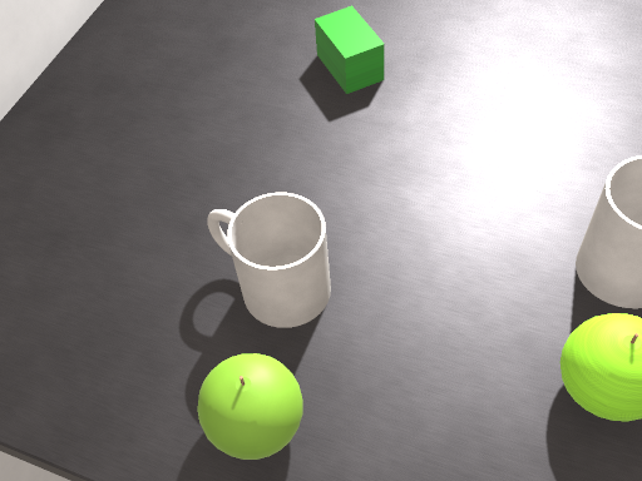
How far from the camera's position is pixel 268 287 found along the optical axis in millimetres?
555

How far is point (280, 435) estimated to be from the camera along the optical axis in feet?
1.623

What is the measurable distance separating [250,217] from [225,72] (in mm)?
282

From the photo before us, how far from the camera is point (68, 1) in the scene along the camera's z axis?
0.847m

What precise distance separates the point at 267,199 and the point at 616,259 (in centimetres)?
27.2

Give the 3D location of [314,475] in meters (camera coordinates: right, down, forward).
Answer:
(-0.005, 0.173, 0.523)

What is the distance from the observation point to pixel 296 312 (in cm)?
58.6

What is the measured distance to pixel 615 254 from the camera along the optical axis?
559 millimetres

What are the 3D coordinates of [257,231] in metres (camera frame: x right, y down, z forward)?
(-0.054, -0.008, 0.606)

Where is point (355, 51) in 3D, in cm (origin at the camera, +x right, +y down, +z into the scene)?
(3.4, -18.9, 74.2)

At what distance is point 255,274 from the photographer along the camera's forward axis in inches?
21.53

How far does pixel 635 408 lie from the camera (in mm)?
495

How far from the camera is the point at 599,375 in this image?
0.496 metres

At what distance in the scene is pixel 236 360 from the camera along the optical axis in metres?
0.512
